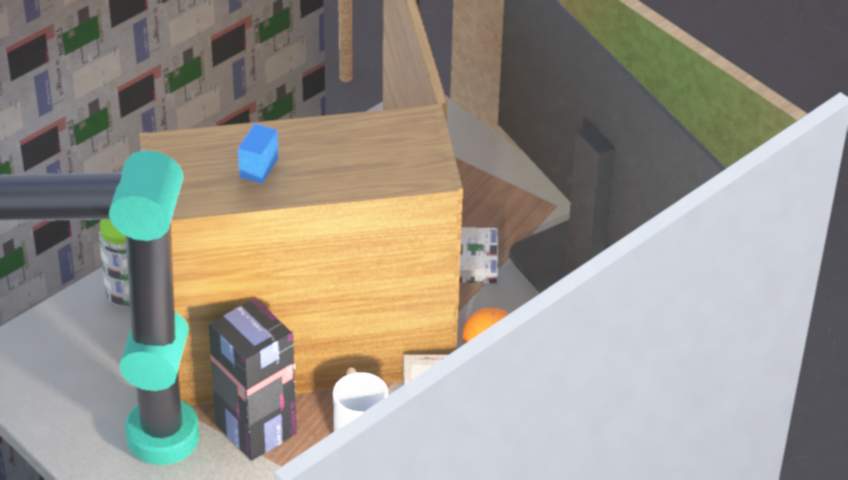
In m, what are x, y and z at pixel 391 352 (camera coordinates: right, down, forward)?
(-0.044, 0.154, 3.204)

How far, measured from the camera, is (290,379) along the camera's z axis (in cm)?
309.4

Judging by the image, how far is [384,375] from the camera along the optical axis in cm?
323.5

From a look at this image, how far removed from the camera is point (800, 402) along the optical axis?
4460 mm

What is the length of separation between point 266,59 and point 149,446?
91.1 cm

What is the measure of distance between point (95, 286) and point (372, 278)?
0.491 metres

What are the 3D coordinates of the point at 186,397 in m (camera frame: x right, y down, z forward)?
(-0.324, 0.215, 3.202)

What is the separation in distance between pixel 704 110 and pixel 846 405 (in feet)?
4.307

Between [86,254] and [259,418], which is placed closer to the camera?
[259,418]

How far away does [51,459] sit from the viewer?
123.83 inches

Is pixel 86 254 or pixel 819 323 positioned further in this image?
pixel 819 323

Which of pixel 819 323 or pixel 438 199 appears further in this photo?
pixel 819 323

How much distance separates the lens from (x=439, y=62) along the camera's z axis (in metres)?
5.136

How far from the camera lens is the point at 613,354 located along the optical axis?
2891 millimetres

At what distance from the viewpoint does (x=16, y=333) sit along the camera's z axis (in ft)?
10.842

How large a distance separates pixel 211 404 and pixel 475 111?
2.613 ft

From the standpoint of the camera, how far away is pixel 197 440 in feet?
10.364
